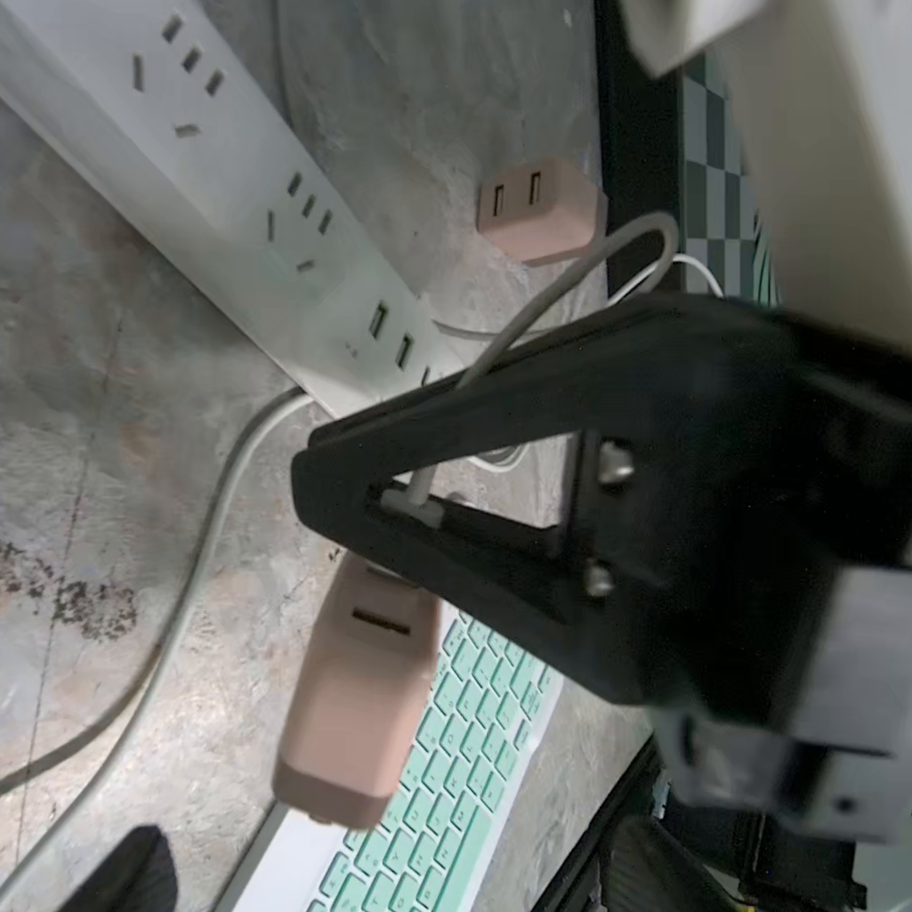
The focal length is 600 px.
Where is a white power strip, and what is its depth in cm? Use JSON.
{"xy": [96, 45], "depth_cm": 12.4}
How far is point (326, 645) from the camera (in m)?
0.125
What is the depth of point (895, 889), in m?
0.355
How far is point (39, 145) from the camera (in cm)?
14.1
